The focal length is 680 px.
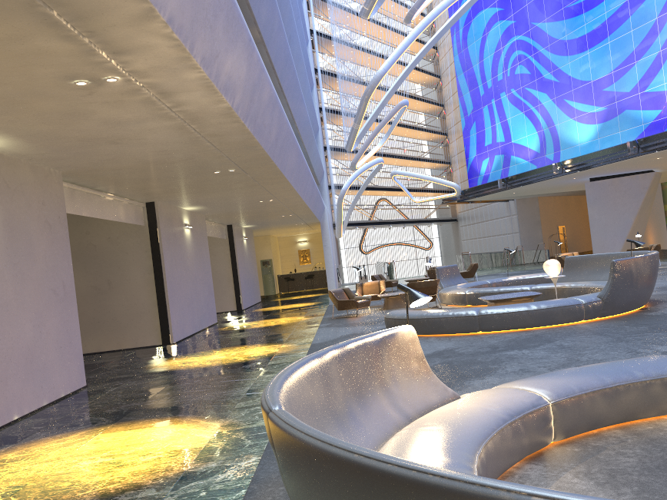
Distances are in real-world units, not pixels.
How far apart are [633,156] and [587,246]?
84.3ft

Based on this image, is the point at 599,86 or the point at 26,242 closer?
the point at 26,242

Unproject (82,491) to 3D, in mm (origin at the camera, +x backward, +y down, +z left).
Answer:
(-5259, 1852, 1924)

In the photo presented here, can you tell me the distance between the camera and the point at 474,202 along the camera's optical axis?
44.1 meters

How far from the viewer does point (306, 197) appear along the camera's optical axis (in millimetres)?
21481

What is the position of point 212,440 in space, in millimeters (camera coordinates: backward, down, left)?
(-6356, 1775, 1126)

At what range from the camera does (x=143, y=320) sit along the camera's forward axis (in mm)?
16361

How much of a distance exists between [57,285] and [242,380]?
3205 millimetres

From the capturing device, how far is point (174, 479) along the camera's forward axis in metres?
5.26

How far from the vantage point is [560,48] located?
104 feet

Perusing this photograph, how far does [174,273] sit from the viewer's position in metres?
17.1

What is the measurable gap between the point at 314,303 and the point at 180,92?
1898 cm

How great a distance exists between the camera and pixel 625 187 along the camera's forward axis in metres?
32.7

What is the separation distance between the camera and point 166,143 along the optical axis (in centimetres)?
970

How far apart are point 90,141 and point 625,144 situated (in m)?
22.5

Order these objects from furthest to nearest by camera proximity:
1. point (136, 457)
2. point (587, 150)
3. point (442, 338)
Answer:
point (587, 150) > point (442, 338) > point (136, 457)

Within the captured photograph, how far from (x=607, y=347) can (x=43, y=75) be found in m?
7.17

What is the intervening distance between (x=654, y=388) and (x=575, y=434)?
76cm

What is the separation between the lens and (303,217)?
28.4 meters

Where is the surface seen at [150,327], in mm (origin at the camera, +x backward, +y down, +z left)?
(-16356, 1854, 4370)

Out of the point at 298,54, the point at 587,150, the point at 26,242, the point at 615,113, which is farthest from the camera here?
the point at 587,150

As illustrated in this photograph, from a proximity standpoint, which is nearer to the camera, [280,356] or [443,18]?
[280,356]
